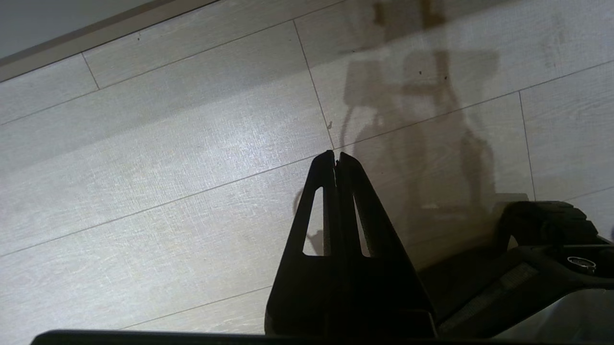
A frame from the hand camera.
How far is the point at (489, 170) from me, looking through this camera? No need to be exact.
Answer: That's 49 cm.
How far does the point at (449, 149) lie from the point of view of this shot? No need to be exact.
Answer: Approximately 48 cm.
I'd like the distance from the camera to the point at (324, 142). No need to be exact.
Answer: It's 47 cm away.
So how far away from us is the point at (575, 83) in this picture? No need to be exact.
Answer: That's 45 cm.
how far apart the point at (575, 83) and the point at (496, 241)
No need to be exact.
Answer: Close to 26 cm.
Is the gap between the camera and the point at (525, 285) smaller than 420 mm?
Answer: yes
